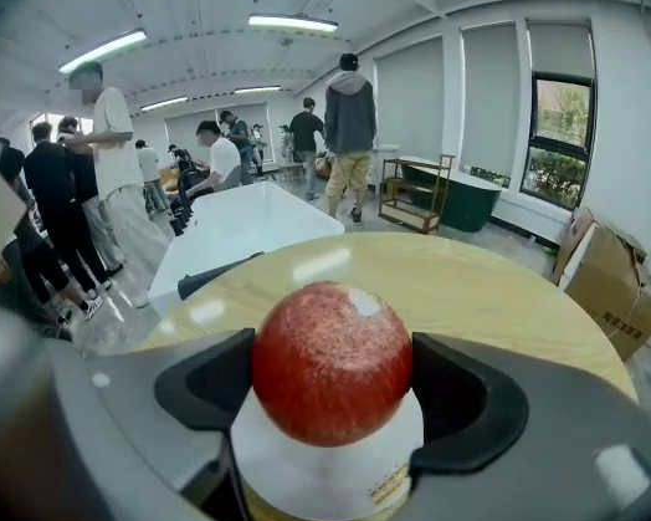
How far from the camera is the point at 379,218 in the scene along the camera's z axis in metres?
2.146

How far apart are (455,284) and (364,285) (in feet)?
0.404

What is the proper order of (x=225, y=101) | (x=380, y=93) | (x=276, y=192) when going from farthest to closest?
(x=225, y=101) > (x=380, y=93) > (x=276, y=192)

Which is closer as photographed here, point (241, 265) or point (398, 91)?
point (241, 265)

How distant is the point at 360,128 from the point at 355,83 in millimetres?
408

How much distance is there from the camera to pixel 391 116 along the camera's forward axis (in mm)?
2595

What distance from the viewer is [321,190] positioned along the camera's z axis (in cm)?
350.0

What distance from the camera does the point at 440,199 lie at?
167.1cm

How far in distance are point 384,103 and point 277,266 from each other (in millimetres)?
3783

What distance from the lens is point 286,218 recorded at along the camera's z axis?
4.533 feet

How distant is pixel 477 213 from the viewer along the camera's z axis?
1.532 meters

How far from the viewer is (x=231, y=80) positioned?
3.005m

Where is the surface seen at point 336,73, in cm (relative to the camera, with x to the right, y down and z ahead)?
(19.9, -416.4, 302.7)

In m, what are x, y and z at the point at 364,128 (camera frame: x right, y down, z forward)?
(0.355, -1.205, 1.451)

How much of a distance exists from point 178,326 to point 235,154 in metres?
1.994

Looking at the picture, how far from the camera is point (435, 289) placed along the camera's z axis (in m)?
0.220

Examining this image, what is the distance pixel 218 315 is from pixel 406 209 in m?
2.170

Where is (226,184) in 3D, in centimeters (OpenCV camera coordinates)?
(-102.9, -76.3, 171.6)

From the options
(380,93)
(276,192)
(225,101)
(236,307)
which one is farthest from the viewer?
(225,101)

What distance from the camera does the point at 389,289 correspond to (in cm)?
23.3

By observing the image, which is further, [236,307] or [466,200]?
[466,200]

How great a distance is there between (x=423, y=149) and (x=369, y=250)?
3067mm

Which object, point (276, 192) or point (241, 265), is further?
point (276, 192)
